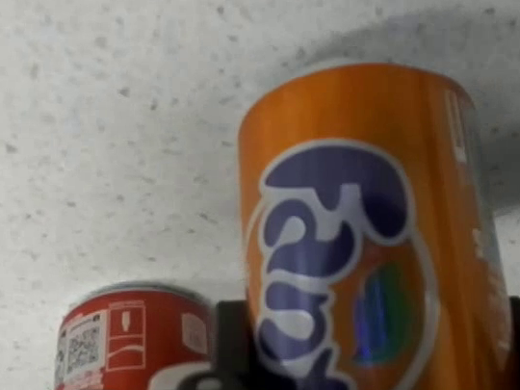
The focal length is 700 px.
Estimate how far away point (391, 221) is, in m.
0.136
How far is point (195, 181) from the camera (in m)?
0.200
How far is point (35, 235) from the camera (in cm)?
21.4
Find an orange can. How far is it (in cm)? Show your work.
Position in the image: (377, 295)
Edge pixels: (249, 300), (500, 266)
Size in pixels = √((500 − 249)² + (300 − 266)²) = 253 px
Physical size ≈ 5.2 cm
Distance = focal length × physical size ÷ size in pixels = 700 × 5.2 ÷ 253 = 14.4 cm
